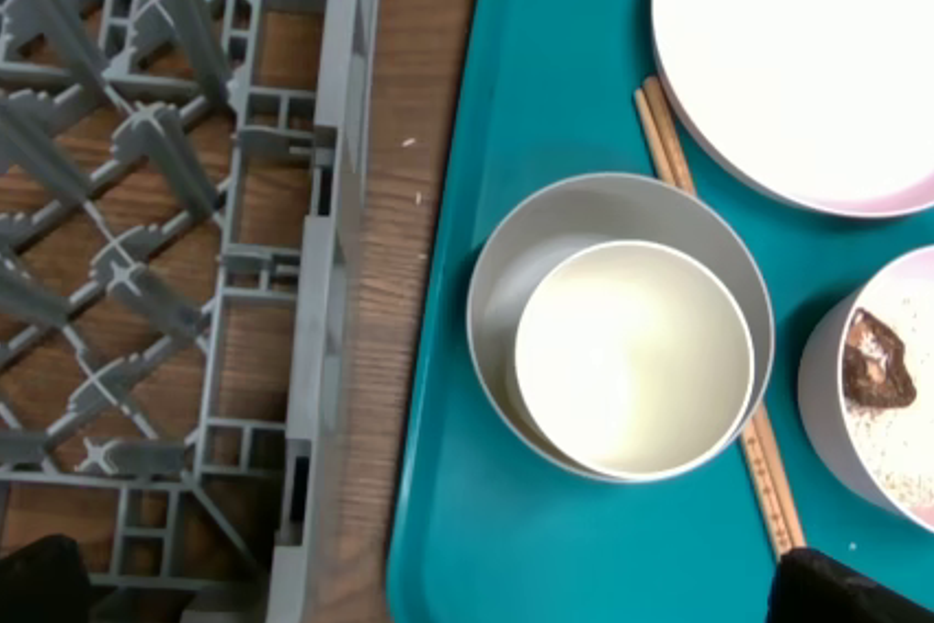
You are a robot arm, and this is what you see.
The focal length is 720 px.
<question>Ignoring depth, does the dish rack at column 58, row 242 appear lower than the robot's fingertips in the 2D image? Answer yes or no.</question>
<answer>No.</answer>
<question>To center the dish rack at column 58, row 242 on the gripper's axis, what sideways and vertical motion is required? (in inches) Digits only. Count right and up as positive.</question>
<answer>[-6.2, -1.1]</answer>
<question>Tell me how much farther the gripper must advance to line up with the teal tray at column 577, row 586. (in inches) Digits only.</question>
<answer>5.8</answer>
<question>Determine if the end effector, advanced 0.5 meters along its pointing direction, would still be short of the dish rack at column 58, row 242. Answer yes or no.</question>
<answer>No.</answer>
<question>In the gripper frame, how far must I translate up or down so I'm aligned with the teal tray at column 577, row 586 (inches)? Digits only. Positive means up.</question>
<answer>-6.1</answer>
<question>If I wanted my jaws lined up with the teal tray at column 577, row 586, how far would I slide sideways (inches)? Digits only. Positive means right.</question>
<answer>2.4</answer>
